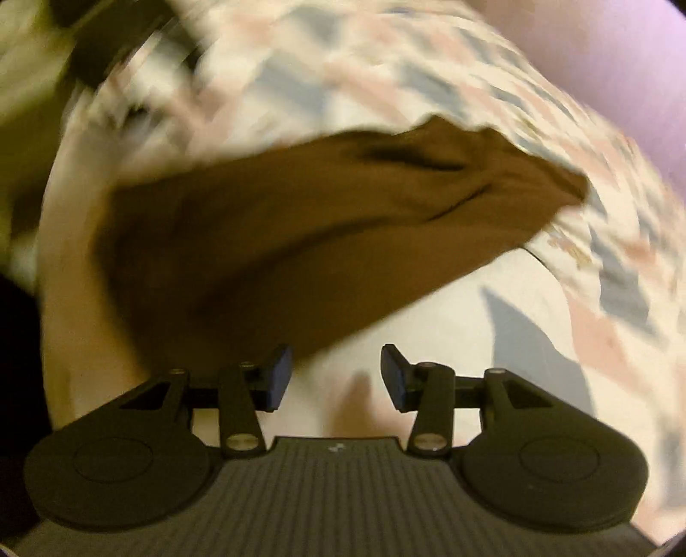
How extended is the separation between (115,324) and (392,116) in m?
0.41

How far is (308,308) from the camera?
21.5cm

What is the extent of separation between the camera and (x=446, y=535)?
32mm

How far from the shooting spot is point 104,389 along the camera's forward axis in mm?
160

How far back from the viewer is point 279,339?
0.659 feet

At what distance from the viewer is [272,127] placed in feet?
1.12

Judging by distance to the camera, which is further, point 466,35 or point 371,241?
point 466,35

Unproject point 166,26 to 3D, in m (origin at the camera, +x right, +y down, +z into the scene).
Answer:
(-0.137, -0.198, 0.171)

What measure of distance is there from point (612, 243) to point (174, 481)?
21.01 inches

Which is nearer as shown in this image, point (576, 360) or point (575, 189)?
point (576, 360)

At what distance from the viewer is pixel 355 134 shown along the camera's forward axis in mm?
331

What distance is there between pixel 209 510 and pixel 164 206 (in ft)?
0.85

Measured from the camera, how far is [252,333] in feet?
0.66

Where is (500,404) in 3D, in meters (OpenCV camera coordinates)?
(0.039, 0.032, 0.065)

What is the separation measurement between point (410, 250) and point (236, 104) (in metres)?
0.29

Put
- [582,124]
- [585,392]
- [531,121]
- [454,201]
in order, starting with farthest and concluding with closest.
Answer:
[582,124], [531,121], [454,201], [585,392]

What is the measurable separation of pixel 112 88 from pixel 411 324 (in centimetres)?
29.7

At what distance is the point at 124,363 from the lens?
0.17 m

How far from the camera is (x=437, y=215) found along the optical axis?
11.67 inches

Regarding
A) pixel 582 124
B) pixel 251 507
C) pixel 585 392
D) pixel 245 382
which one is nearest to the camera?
pixel 251 507

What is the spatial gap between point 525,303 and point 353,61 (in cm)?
48.8

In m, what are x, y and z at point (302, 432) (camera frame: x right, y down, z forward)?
(-0.021, 0.096, 0.174)
